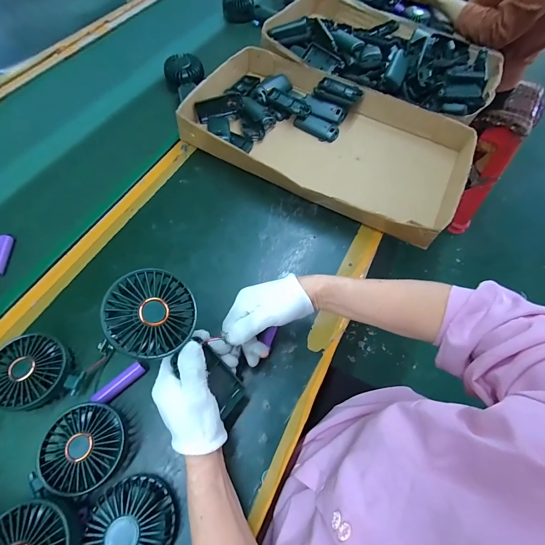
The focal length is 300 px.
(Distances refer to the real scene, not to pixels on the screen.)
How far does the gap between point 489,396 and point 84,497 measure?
0.435 m

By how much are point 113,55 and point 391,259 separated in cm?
114.1

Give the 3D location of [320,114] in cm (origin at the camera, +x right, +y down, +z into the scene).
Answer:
(10.3, -33.7, 64.8)

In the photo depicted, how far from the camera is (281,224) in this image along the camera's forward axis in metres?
0.528

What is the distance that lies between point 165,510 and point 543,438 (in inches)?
13.60

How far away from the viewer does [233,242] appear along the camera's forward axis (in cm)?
51.1

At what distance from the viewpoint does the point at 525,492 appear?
0.180 metres

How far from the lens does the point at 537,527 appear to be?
170mm

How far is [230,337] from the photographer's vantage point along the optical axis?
0.337m

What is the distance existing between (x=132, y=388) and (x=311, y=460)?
0.250 metres

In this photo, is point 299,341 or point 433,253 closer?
point 299,341

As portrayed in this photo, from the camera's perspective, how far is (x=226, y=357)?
13.83 inches

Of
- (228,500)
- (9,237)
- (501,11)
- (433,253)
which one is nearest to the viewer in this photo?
(228,500)

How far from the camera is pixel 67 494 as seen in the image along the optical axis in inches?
12.16

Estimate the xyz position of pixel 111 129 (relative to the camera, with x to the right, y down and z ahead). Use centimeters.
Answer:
(-33.3, -29.5, 62.6)

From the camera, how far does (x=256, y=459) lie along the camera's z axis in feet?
1.212

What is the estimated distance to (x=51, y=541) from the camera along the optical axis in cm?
28.8

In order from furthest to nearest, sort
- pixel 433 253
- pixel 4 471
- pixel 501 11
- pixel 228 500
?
pixel 433 253, pixel 501 11, pixel 4 471, pixel 228 500

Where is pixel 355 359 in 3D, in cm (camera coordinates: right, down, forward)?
(31.0, 32.3, 112.7)

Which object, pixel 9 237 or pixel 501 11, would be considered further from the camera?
pixel 501 11

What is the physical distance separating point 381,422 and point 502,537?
0.433 ft

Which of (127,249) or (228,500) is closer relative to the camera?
(228,500)

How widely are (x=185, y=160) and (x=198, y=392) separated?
1.469 ft
